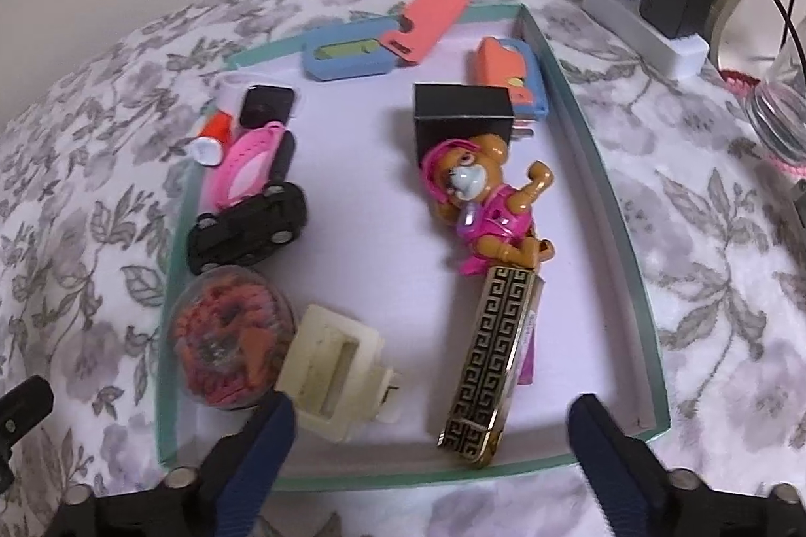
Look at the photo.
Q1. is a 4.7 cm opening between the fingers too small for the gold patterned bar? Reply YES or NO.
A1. NO

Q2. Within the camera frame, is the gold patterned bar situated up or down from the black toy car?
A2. down

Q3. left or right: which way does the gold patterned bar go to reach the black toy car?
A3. left

